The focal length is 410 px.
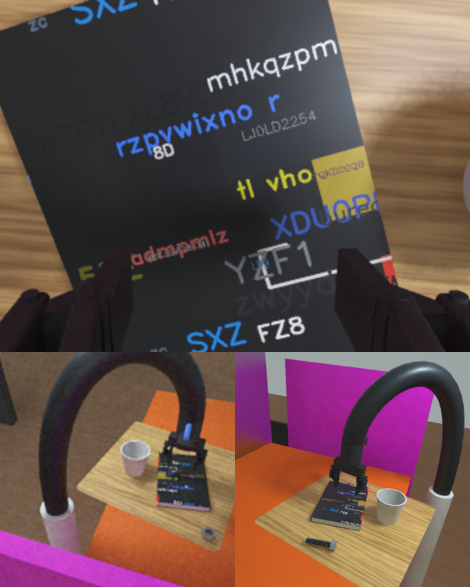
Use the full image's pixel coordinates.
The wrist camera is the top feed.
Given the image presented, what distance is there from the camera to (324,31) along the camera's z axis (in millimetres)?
167

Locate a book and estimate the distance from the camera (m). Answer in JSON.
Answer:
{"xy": [203, 177], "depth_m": 0.184}

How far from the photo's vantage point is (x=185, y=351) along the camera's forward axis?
0.689 ft

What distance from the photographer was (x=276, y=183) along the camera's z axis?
0.19 m

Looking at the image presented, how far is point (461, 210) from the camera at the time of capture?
21.3 centimetres

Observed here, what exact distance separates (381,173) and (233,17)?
0.10 m

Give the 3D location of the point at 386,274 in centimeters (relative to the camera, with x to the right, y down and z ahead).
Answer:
(7.0, 4.5, 20.1)

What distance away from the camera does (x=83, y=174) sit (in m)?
0.18

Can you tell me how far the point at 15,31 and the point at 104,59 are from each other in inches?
1.58

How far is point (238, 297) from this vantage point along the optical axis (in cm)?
20.2

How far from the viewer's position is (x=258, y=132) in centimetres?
17.9

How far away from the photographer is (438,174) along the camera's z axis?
0.21m

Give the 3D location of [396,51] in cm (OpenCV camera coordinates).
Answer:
(7.4, -5.8, 18.9)
